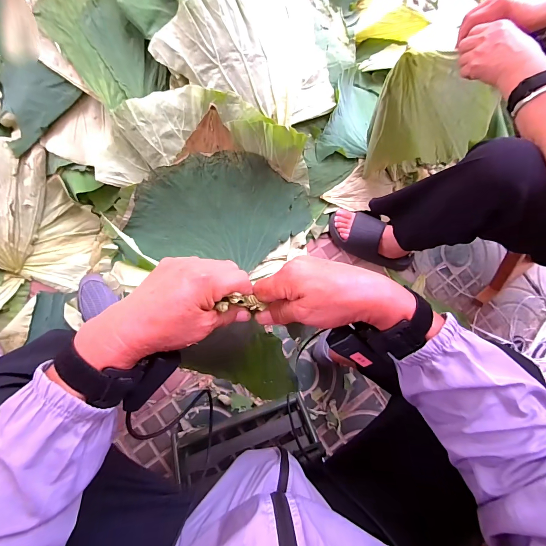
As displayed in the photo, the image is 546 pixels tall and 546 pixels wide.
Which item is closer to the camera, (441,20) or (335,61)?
(335,61)

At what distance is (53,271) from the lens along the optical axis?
0.77 metres

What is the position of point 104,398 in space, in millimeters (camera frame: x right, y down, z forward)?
(-143, 107, 254)

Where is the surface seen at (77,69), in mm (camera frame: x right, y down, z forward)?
(-420, -436, 640)

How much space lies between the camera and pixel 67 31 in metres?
0.62

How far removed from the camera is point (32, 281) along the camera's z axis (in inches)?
29.77

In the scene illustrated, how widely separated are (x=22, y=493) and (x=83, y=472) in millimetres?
44

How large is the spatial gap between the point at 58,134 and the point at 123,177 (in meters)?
0.18

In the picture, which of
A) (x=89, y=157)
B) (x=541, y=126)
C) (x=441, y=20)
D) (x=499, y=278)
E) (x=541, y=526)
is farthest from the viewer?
(x=441, y=20)

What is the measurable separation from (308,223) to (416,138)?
35.4 cm

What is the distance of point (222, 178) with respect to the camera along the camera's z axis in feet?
2.43

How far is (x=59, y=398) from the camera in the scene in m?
0.24

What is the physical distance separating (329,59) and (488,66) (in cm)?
37.3

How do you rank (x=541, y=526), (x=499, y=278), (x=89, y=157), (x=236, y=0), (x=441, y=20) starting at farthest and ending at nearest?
(x=441, y=20)
(x=499, y=278)
(x=89, y=157)
(x=236, y=0)
(x=541, y=526)

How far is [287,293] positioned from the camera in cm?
30.1

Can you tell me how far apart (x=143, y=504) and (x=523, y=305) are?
1.08 meters

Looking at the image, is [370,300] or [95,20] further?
[95,20]

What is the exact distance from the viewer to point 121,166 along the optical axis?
69.0cm

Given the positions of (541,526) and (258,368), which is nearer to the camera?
(541,526)

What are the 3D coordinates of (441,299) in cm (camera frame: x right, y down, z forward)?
(50.5, 8.0, 89.4)

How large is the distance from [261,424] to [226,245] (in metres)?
0.48

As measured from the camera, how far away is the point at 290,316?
12.11 inches

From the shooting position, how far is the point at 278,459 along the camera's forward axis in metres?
0.46
